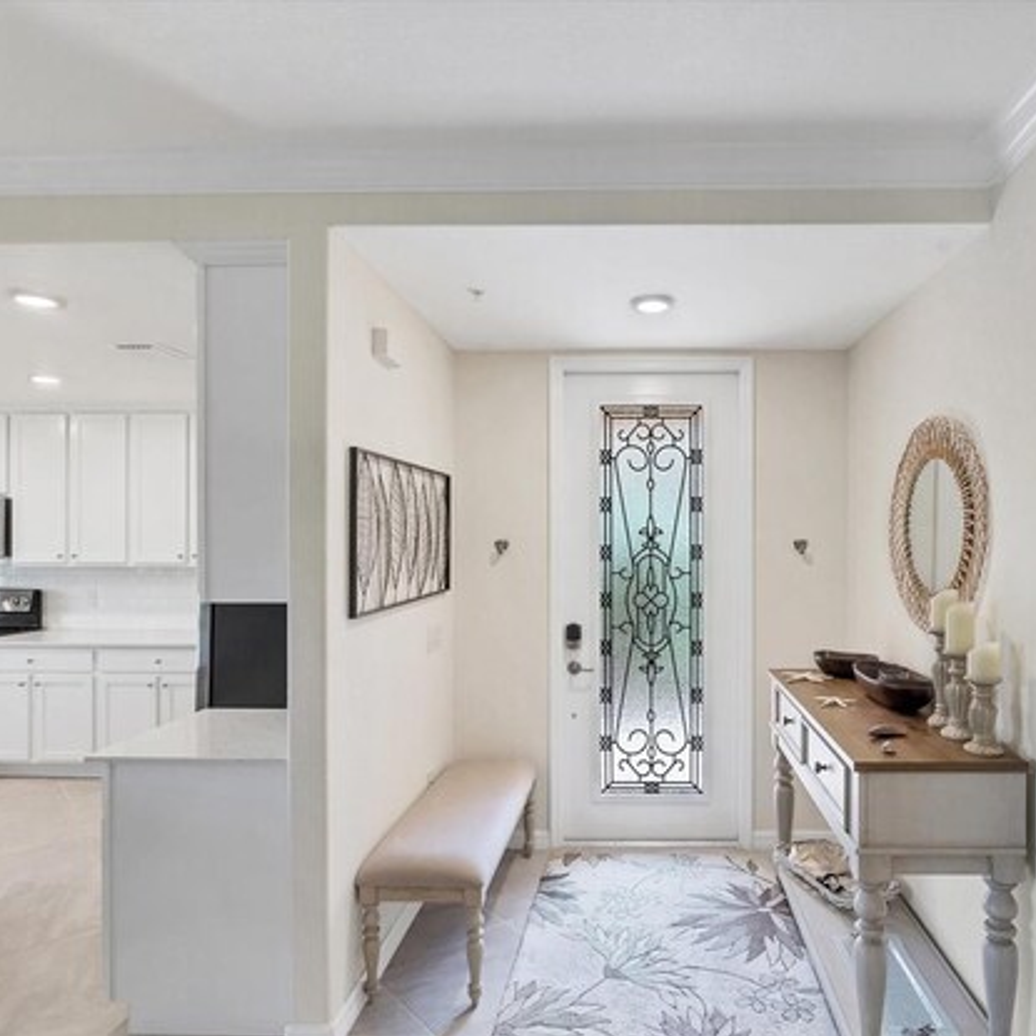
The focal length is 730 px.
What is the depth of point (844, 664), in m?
2.926
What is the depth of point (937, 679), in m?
2.146
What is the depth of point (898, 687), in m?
2.314
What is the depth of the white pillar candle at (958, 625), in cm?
203.5
